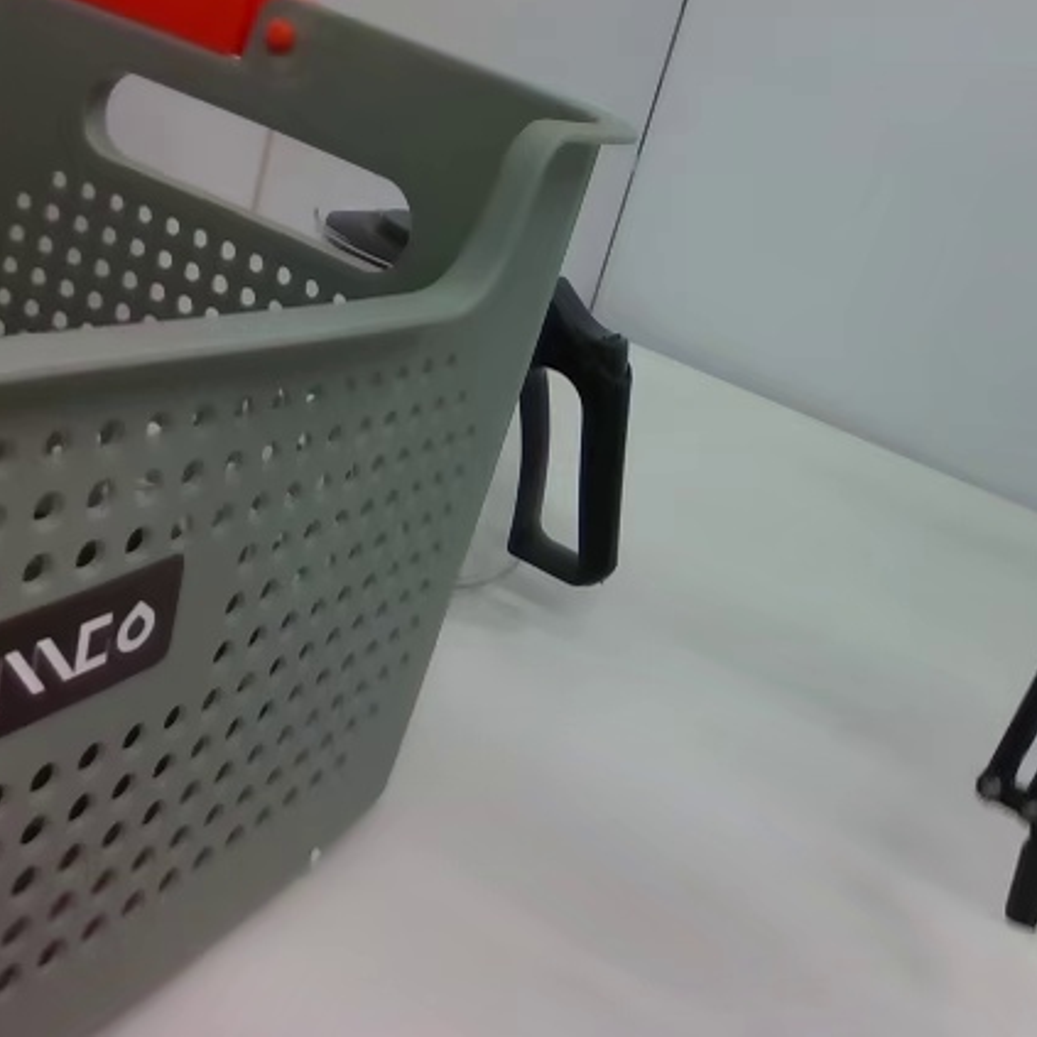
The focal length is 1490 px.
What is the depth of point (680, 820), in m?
0.454
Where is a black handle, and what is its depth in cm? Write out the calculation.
Location: (579, 349)
Edges: (560, 578), (583, 305)
Span in the image = √((583 - 560)² + (578 - 305)²) = 274 px
Physical span ≈ 10.1 cm
Depth = focal length · physical span / span in the image = 1490 · 10.1 / 274 = 54.9 cm
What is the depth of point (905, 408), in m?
0.959
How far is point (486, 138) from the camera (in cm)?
39.1
